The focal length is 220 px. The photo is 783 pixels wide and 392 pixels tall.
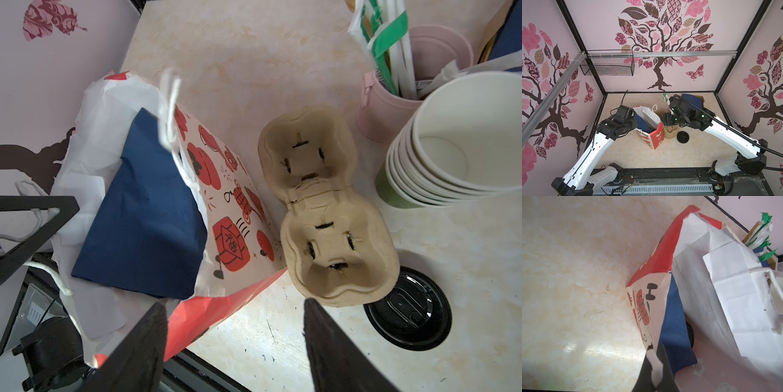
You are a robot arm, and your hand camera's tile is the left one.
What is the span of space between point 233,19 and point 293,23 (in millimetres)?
142

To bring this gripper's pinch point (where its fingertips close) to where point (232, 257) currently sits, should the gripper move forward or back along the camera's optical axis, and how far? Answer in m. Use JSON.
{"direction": "forward", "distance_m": 0.083}

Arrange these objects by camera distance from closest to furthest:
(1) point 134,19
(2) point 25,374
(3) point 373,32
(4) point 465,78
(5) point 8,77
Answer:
(4) point 465,78
(3) point 373,32
(2) point 25,374
(5) point 8,77
(1) point 134,19

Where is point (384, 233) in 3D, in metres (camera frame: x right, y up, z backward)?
(0.122, -0.035, -0.238)

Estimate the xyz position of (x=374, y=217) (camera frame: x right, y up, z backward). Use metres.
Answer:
(0.115, -0.020, -0.244)

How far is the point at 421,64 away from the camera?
12.27 inches

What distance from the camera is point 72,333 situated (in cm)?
31.7

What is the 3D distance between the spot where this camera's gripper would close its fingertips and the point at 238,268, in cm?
8.3

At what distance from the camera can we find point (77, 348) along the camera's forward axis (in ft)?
1.007

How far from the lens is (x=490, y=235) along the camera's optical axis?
32.9cm

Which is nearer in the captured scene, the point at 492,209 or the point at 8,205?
the point at 8,205

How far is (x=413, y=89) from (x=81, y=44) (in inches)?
28.23

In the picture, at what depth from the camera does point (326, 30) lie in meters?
0.434

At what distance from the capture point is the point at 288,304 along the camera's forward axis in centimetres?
36.5

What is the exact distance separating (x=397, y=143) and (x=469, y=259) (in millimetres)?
209

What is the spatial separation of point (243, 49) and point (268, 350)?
542 mm

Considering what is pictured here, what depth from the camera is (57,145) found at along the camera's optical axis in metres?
0.501

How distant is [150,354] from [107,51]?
0.758m

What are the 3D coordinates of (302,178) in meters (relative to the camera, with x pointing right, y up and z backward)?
(0.055, 0.023, -0.309)

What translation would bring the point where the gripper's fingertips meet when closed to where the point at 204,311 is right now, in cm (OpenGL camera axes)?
(-2.7, -2.5, -5.0)

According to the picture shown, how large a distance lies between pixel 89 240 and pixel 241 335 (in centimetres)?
27.8

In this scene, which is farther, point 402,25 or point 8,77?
point 8,77

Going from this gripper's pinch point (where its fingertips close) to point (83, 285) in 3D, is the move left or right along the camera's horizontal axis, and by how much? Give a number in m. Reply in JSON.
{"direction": "left", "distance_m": 0.155}

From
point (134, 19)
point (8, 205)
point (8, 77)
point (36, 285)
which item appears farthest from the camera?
point (134, 19)

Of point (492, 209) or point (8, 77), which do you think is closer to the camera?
point (492, 209)

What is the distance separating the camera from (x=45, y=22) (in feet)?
1.378

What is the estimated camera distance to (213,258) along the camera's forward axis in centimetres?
15.3
